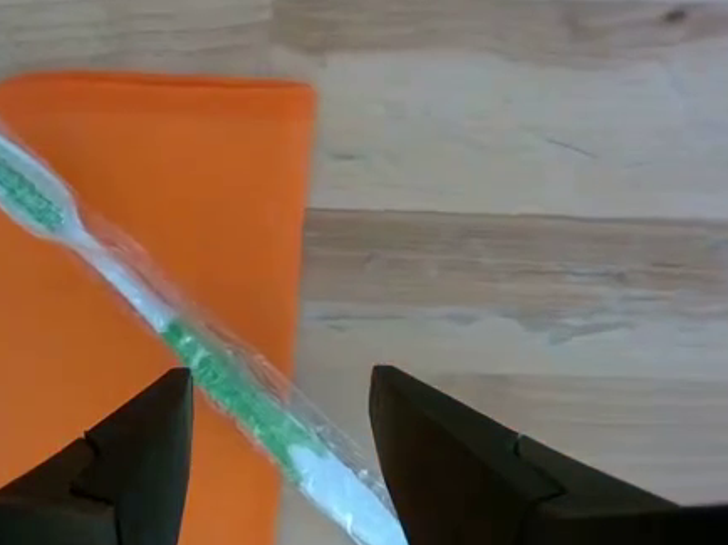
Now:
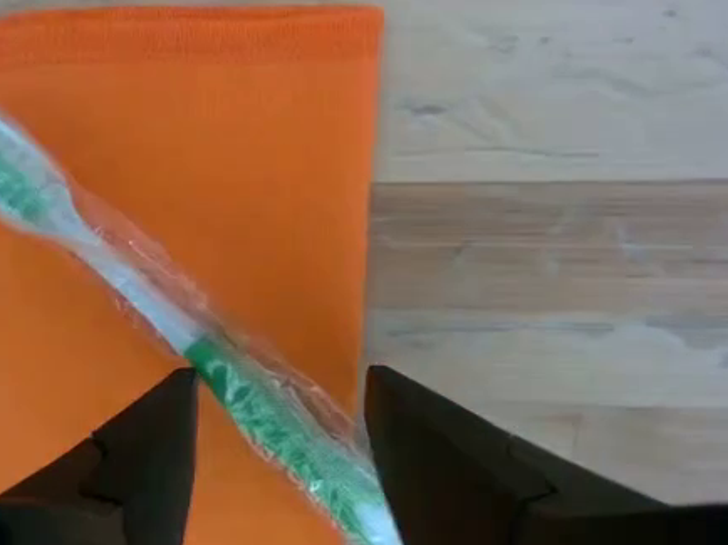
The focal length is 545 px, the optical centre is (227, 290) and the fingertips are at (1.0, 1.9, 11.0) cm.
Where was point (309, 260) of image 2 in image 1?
[257, 263]
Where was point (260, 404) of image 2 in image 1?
[218, 370]
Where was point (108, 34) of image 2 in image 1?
[112, 91]
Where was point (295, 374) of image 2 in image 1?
[244, 345]
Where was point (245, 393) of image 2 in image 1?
[207, 362]
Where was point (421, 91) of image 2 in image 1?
[339, 144]
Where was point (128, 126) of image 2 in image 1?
[124, 160]
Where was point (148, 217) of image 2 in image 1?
[135, 227]
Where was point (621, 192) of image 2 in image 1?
[479, 221]
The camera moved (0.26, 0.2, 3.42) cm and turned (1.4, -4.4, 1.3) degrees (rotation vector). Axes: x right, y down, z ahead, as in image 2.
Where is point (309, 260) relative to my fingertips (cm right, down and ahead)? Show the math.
Match in image 1: (257, 263)
Lens distortion: small
With the camera's turn undone = (257, 263) rotated by (-1.4, 4.4, -1.3) degrees = (299, 275)
Parallax in y = 275 - 260 = 15 px
Pixels from centre = 275 - 290 = -15 px
Depth = (focal length * move down - pixels from centre * move ahead) / parallax = (545 * 0.2 - (-15) * 3.42) / 15 = (109 - (-51.3)) / 15 = 160.3 / 15 = 10.7 cm
Right of the camera = (x - centre x) * depth / focal length = (309 - 227) * 10.7 / 545 = 1.6 cm
Down from the camera = (y - centre y) * depth / focal length = (260 - 290) * 10.7 / 545 = -0.6 cm
Offset = (right, down, depth) - fingertips = (1.6, -0.6, 10.7) - (1.0, 1.9, 11.0) = (0.6, -2.5, -0.3) cm
Is that point where the fingertips would close? no
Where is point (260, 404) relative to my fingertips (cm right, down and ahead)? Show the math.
Match in image 1: (218, 370)
Lens distortion: small
With the camera's turn undone = (218, 370) rotated by (-1.4, 4.4, -1.3) degrees = (262, 384)
Parallax in y = 384 - 404 = -20 px
Pixels from centre = 384 - 290 = 94 px
Depth = (focal length * move down - pixels from centre * move ahead) / parallax = (545 * 0.2 - 94 * 3.42) / (-20) = (109 - 321.48) / (-20) = -212.48 / (-20) = 10.6 cm
Right of the camera = (x - centre x) * depth / focal length = (260 - 227) * 10.6 / 545 = 0.6 cm
Down from the camera = (y - centre y) * depth / focal length = (404 - 290) * 10.6 / 545 = 2.2 cm
Offset = (right, down, depth) - fingertips = (0.6, 2.2, 10.6) - (1.0, 1.9, 11.0) = (-0.4, 0.3, -0.4) cm
Is that point where the fingertips would close? yes
